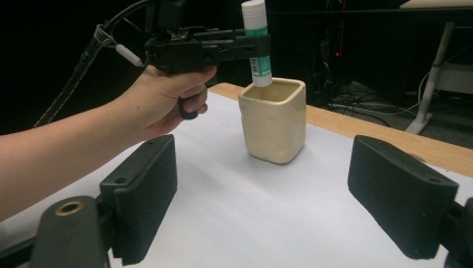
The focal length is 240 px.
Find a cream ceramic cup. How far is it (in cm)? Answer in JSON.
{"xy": [271, 103], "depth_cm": 31.3}
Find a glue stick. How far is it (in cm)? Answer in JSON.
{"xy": [251, 29], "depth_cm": 26.8}
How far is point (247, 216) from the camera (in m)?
0.300
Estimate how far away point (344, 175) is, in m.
0.337
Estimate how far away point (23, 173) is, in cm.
25.3
